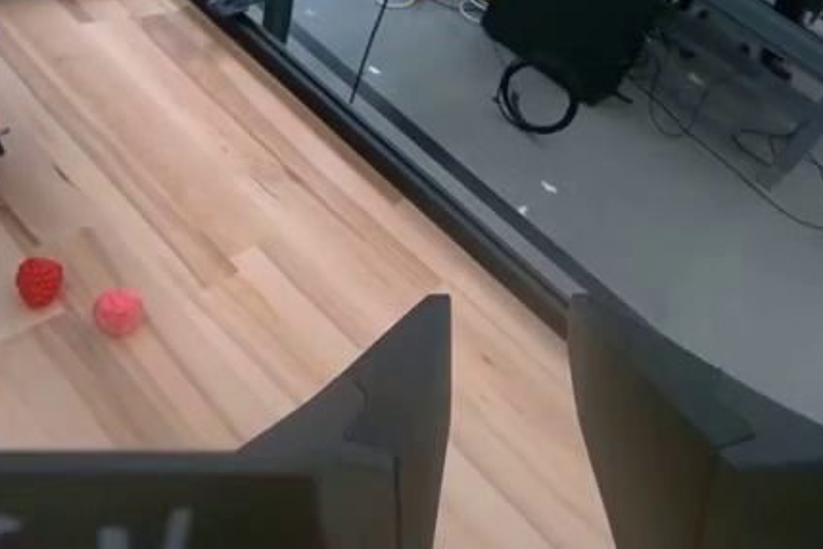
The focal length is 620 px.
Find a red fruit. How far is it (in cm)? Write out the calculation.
Pixel: (39, 271)
Edge pixels: (39, 258), (39, 308)
Apparent size = 308 - 258 = 50 px
Actual size ≈ 2.8 cm
Distance from the camera = focal length · actual size / apparent size = 620 · 2.8 / 50 = 34.7 cm
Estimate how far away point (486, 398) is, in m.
0.41
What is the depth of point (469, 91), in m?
2.25
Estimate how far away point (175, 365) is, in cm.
35.5
